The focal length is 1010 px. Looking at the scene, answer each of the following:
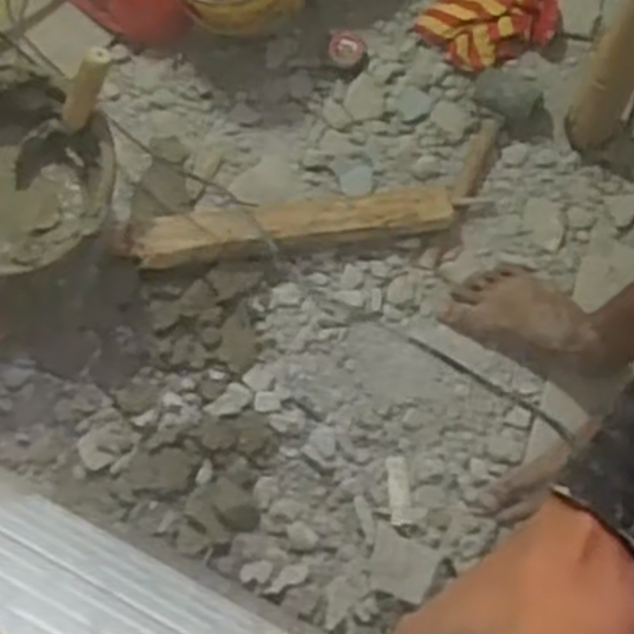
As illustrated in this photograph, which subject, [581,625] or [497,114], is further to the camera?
[497,114]

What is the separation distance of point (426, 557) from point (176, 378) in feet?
1.243

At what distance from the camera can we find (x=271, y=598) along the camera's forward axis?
1.278m

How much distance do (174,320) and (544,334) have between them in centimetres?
46.7

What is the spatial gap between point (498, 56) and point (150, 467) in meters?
0.720

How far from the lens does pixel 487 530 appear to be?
130.6 centimetres

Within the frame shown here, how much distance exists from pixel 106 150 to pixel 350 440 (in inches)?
18.68

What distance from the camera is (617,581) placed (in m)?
0.369

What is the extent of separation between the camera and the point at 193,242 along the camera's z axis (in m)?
1.283

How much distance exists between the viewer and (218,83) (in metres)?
1.399

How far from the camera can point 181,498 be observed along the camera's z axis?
51.64 inches

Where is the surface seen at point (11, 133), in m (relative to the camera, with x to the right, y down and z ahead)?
(-0.377, -0.226, 1.219)

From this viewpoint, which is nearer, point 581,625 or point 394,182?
point 581,625

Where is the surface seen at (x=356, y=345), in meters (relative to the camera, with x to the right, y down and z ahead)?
(0.051, 0.033, 1.335)

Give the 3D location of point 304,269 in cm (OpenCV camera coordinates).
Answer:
(-1.7, -6.5, 134.3)

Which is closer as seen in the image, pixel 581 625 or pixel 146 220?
pixel 581 625

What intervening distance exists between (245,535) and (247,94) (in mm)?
590

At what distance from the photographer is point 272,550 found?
4.244ft

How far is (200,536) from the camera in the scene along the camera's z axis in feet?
4.227

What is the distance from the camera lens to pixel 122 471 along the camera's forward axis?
4.332 feet

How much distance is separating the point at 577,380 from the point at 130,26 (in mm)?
755
